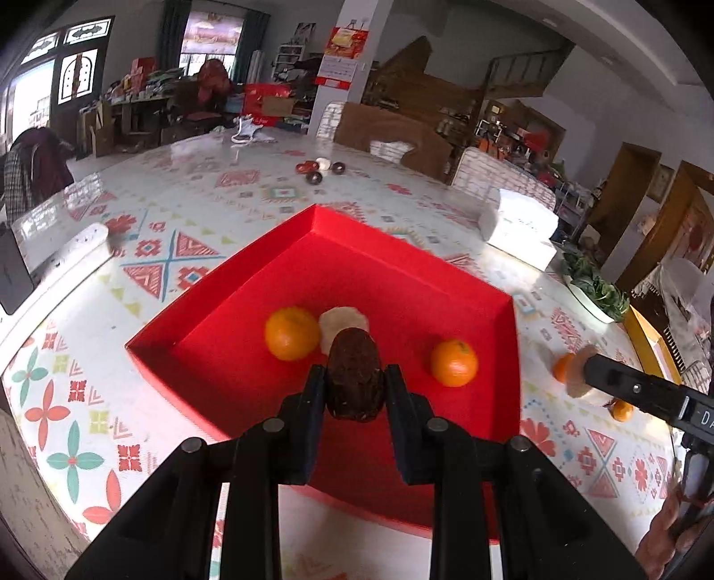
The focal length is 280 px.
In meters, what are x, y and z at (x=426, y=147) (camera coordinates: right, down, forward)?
(0.237, -0.510, 0.793)

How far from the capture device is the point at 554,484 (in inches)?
1.66

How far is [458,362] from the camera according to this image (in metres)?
0.177

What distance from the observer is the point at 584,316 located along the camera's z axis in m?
0.364

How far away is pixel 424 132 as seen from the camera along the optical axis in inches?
30.34

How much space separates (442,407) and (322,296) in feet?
0.423

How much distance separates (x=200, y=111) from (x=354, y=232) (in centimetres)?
355.9

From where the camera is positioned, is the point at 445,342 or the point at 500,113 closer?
the point at 445,342

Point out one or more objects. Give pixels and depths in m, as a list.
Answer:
- pale chunk (344, 317): 0.183 m
- dark red date (355, 375): 0.104 m
- red tray (250, 263): 0.211 m

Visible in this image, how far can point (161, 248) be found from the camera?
22.1cm

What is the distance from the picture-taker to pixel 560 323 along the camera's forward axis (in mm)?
317

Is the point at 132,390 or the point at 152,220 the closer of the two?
the point at 132,390

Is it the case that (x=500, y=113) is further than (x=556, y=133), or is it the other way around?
(x=556, y=133)

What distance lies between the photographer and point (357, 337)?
0.119 meters

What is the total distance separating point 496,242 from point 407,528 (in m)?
0.435

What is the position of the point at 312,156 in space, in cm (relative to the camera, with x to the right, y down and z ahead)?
(-9.4, -31.3, 53.3)

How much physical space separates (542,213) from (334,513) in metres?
0.523

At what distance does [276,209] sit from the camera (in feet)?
1.060
